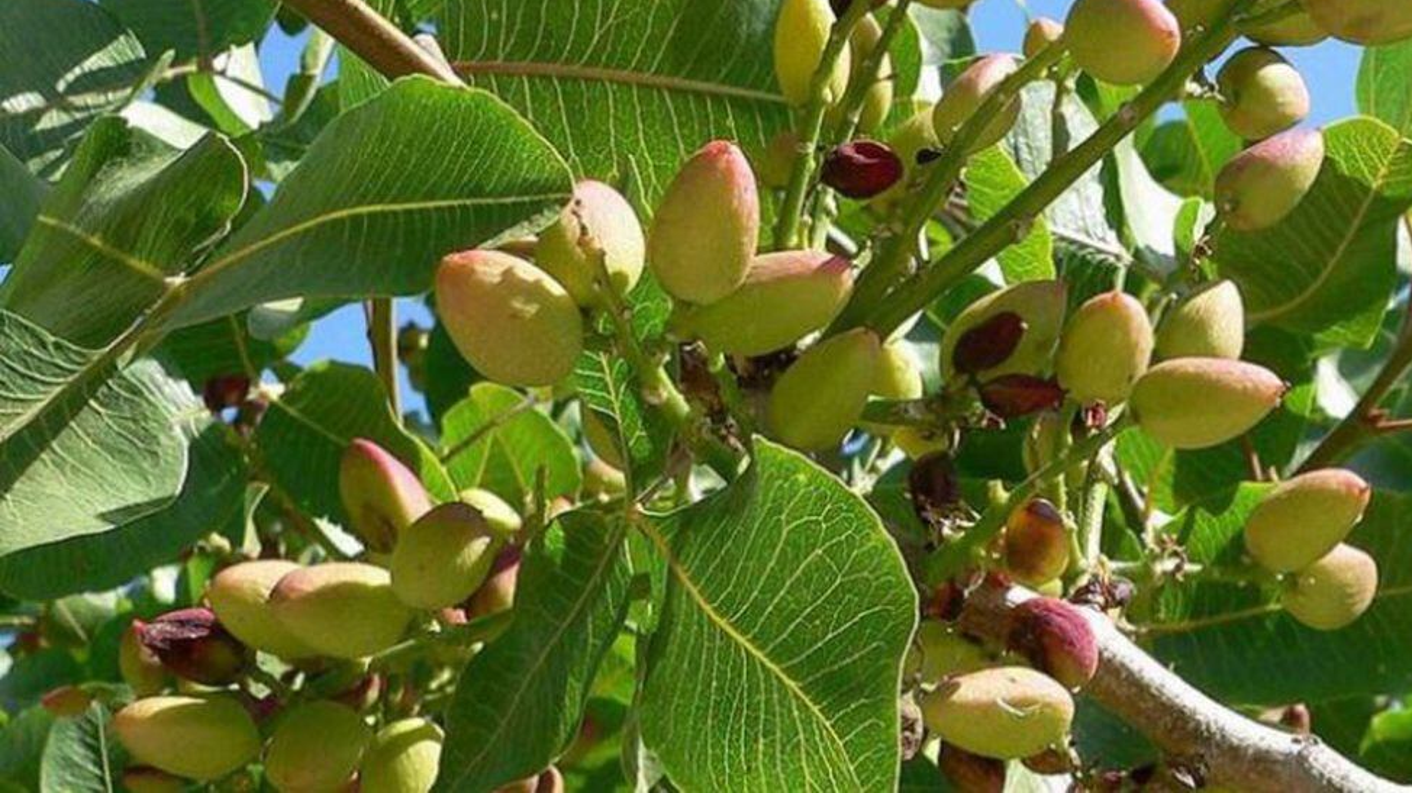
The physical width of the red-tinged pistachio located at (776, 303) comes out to 1.2cm.
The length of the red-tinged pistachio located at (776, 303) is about 2.2cm.
